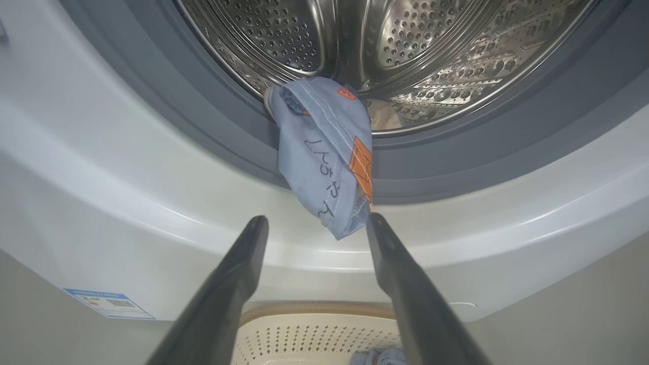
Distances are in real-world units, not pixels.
pixel column 572, row 243–pixel column 606, row 250 distance: 2.8 inches
pixel column 391, row 238 distance from pixel column 116, row 180: 6.6 inches
pixel column 209, row 81 depth from viewpoint: 5.7 inches
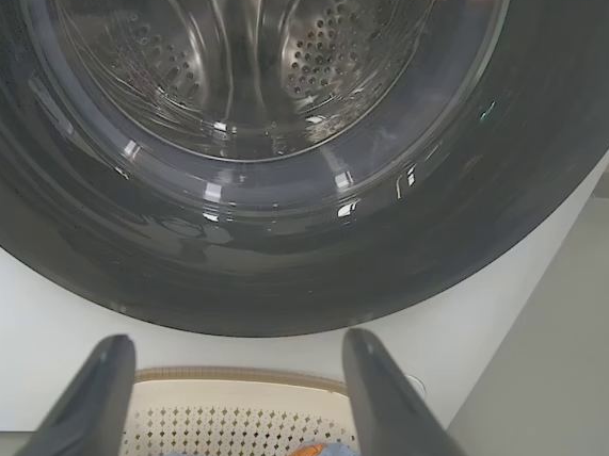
pixel column 543, row 381–pixel column 284, row 19 distance: 24.8 inches
pixel column 246, row 293 distance from pixel column 165, row 29: 7.8 inches
pixel column 165, row 29 depth from viewpoint: 14.3 inches
